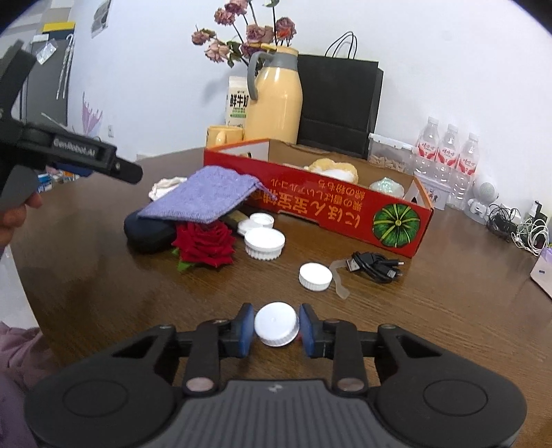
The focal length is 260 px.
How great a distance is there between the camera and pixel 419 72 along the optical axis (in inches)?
20.21

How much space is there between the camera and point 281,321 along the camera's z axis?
140 mm

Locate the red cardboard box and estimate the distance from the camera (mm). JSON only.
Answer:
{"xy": [311, 200], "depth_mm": 320}

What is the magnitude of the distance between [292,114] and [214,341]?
0.606 m

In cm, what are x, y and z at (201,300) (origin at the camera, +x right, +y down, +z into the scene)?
(-6.0, 4.2, 19.6)

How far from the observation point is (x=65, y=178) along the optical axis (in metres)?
1.437

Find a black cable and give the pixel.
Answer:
(376, 265)

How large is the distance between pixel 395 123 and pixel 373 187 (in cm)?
38.8

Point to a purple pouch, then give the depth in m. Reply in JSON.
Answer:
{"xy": [207, 196], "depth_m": 0.257}

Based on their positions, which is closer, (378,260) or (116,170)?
(116,170)

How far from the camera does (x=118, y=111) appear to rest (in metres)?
1.226

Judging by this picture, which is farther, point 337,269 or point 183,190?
point 183,190

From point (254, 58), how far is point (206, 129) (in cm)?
56.4

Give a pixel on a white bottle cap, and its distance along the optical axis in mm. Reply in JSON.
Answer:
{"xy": [277, 329], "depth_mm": 136}

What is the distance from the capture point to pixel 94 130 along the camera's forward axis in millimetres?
1450

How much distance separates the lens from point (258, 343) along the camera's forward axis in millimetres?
170

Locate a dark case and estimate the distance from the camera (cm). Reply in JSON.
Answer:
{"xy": [148, 231], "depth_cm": 22.9}

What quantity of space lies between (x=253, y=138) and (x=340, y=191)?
0.382 m

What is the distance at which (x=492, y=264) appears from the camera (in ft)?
1.082

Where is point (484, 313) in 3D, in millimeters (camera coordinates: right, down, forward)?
(239, 75, 216)

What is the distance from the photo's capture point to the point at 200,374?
0.200ft

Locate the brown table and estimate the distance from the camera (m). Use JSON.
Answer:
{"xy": [431, 327], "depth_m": 0.195}
